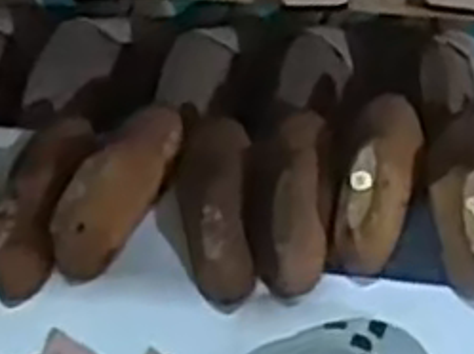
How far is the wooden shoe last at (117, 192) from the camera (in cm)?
78.8
